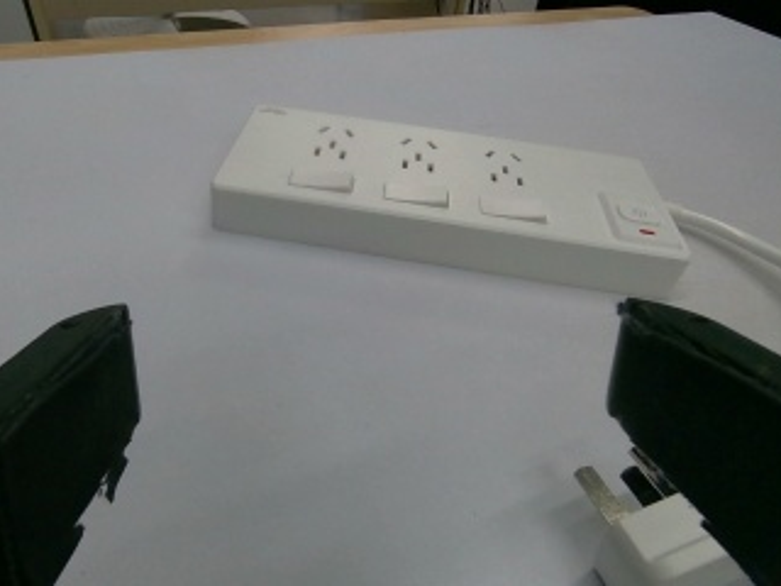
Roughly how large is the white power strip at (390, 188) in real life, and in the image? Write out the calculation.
True size ≈ 21.0 cm
Edges: (226, 162), (679, 234)
Apparent size = sqrt((679 - 226)^2 + (234 - 162)^2) = 459 px
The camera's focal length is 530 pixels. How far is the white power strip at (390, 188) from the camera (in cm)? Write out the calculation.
Distance = focal length * true size / apparent size = 530 * 21.0 / 459 = 24.2 cm
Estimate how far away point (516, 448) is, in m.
0.18
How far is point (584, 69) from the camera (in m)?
0.44
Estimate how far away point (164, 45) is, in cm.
47.2
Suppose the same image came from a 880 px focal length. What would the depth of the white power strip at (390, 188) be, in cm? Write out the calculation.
Distance = focal length * true size / apparent size = 880 * 21.0 / 459 = 40.3 cm
